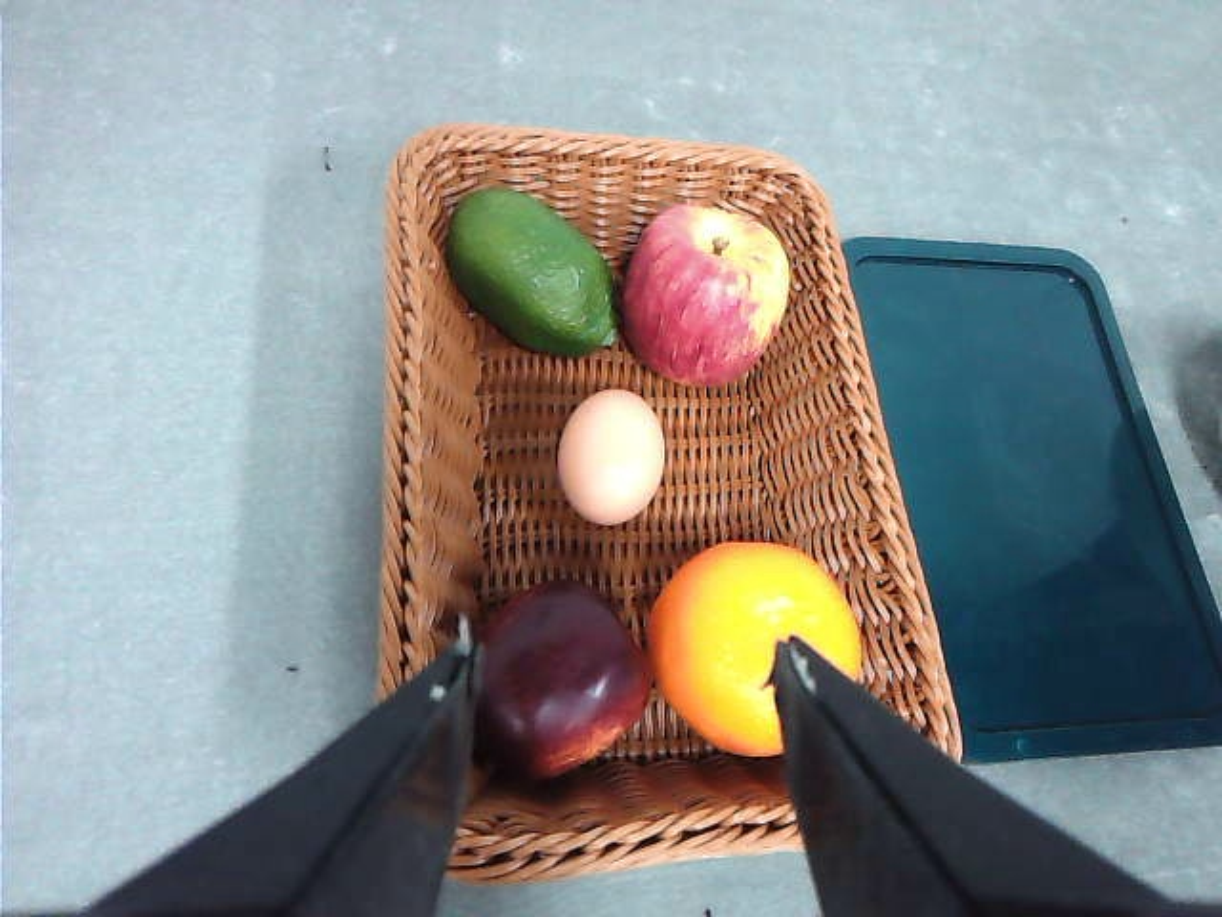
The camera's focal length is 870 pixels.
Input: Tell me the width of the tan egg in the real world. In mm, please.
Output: roughly 43 mm
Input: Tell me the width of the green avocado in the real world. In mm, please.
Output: roughly 55 mm
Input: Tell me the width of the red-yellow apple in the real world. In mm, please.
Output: roughly 68 mm
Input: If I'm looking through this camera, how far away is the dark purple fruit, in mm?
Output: roughly 282 mm
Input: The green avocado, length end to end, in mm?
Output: roughly 87 mm
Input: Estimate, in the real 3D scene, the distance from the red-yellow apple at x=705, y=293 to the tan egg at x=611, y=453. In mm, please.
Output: roughly 75 mm
